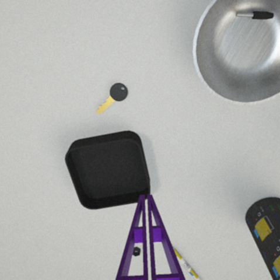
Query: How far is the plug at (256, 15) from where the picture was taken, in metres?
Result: Somewhere near 0.295 metres.
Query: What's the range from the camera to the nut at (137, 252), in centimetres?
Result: The depth is 45.2 centimetres.
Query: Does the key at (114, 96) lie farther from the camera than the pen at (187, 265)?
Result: No
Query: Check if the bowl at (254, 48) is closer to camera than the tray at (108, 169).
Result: Yes
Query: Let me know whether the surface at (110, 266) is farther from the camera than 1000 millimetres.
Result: No
